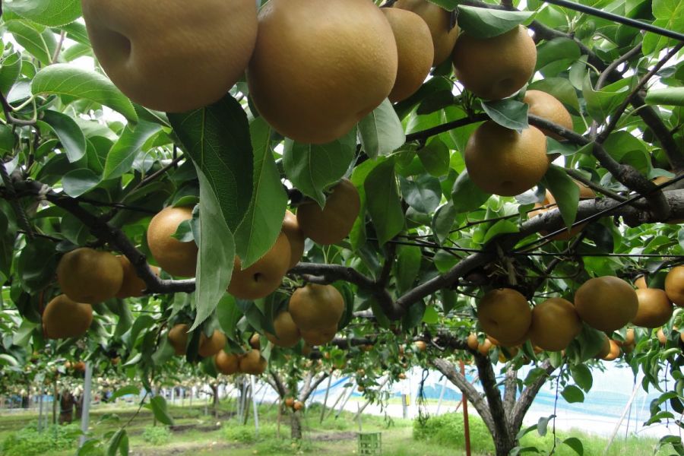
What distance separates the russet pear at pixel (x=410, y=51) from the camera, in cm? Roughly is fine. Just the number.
63
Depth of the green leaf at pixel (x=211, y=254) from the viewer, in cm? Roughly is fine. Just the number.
58
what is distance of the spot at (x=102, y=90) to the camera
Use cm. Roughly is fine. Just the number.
86
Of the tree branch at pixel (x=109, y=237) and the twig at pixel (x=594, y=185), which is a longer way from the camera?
tree branch
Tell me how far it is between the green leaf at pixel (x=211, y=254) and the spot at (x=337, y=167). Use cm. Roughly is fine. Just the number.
16
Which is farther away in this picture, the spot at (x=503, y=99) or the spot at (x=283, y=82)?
spot at (x=503, y=99)
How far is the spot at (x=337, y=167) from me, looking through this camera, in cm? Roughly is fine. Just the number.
68
